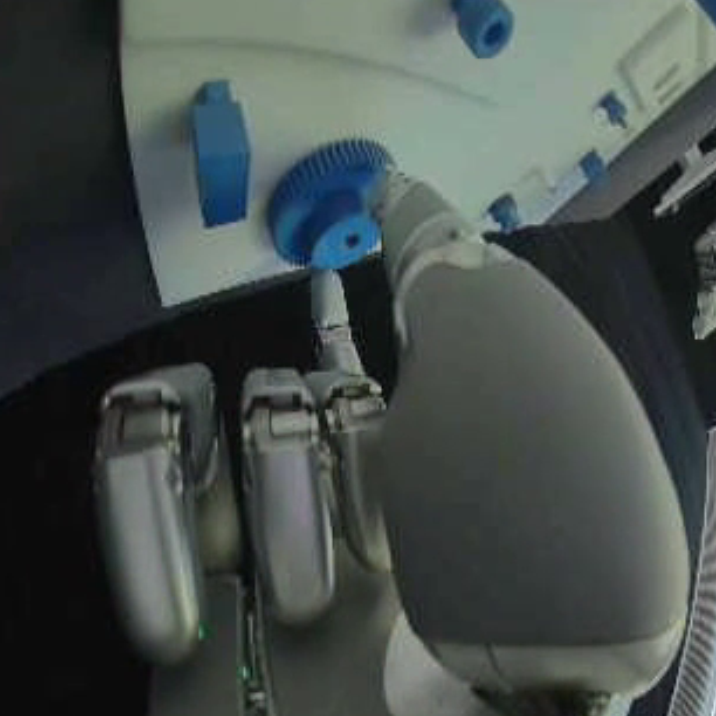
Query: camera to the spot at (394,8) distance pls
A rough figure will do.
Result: 0.06 m
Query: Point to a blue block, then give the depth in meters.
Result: (218,155), 0.07 m
